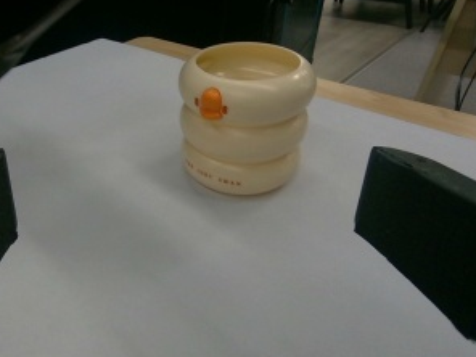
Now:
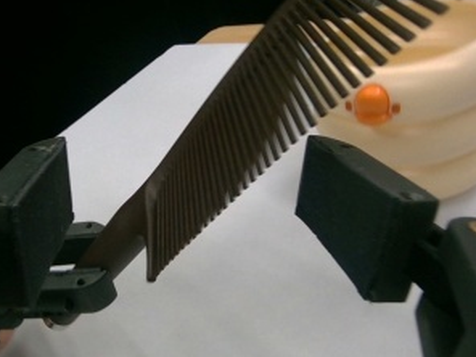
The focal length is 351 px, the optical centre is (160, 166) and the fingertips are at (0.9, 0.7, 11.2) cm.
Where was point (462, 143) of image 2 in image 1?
[270, 150]
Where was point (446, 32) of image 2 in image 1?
[271, 66]
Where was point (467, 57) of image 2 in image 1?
[279, 84]
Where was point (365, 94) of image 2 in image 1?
[208, 94]
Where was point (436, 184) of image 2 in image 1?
[252, 180]
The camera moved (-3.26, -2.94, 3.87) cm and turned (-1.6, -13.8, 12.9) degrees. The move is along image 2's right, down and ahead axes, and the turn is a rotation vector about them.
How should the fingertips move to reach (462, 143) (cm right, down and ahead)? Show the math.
Match in image 1: (270, 150)
Lens distortion: small
With the camera's turn undone = (270, 150) rotated by (1.6, 13.8, -12.9) degrees = (364, 101)
Shift in x = 364 - 462 = -98 px
Pixels from centre = 364 - 160 = 204 px
Depth = (focal length * move right - pixels from centre * move ahead) / shift = (351 * (-3.26) - 204 * 3.87) / (-98) = (-1144.26 - 789.48) / (-98) = -1933.74 / (-98) = 19.7 cm
Right of the camera ≈ 17.1 cm
Down from the camera ≈ -1.3 cm
From the fingertips = (right, down, depth) - fingertips = (17.1, -1.3, 19.7) - (0.9, 0.7, 11.2) = (16.2, -2.0, 8.5) cm
Would closing now pinch that exact spot? no
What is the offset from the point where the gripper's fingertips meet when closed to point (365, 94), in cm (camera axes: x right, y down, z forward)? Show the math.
Match in image 1: (208, 94)
Lens distortion: small
With the camera's turn undone = (208, 94) rotated by (1.6, 13.8, -12.9) degrees = (279, 60)
Shift in x = 279 - 365 = -86 px
Pixels from centre = 279 - 160 = 119 px
Depth = (focal length * move right - pixels from centre * move ahead) / shift = (351 * (-3.26) - 119 * 3.87) / (-86) = (-1144.26 - 460.53) / (-86) = -1604.79 / (-86) = 18.7 cm
Right of the camera ≈ 11.1 cm
Down from the camera ≈ -3.9 cm
From the fingertips = (right, down, depth) - fingertips = (11.1, -3.9, 18.7) - (0.9, 0.7, 11.2) = (10.2, -4.6, 7.5) cm
Would closing now pinch that exact spot? no
